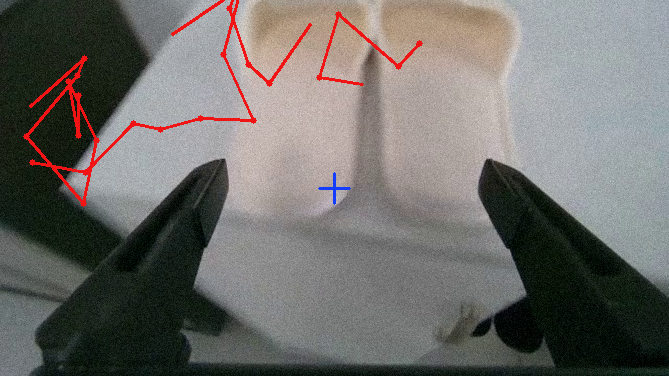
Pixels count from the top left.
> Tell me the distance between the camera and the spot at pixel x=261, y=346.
83.6 centimeters
